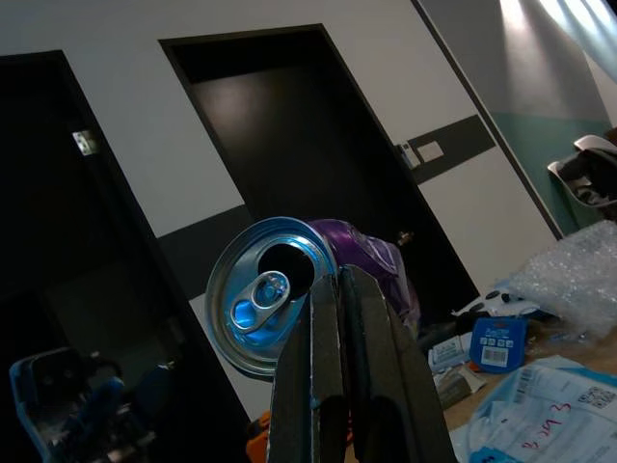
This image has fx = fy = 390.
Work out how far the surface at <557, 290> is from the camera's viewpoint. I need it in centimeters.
46.6
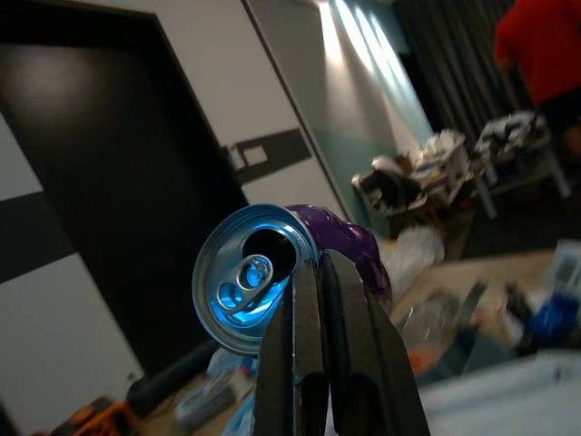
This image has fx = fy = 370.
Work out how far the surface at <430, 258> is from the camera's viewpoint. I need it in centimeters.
65.1
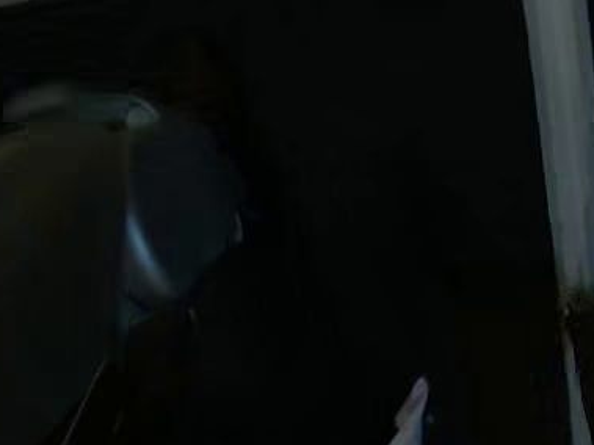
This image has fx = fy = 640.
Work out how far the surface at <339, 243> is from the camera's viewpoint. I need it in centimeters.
60.3
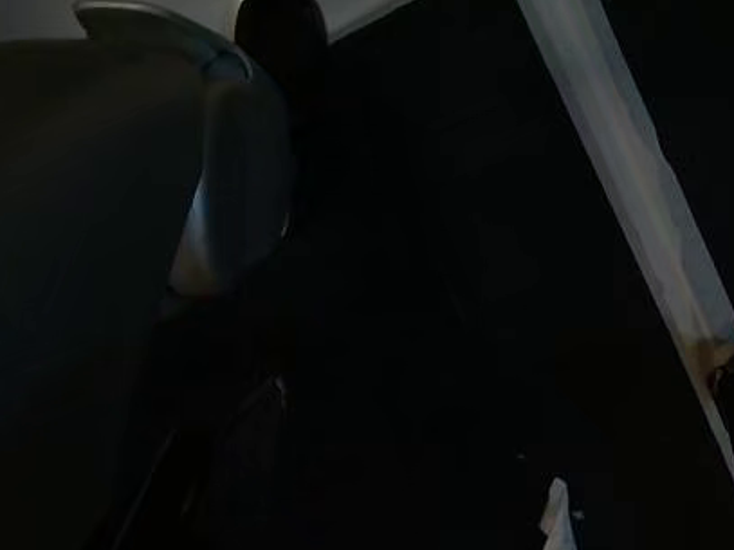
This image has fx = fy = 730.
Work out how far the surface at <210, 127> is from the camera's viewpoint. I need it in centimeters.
22.4
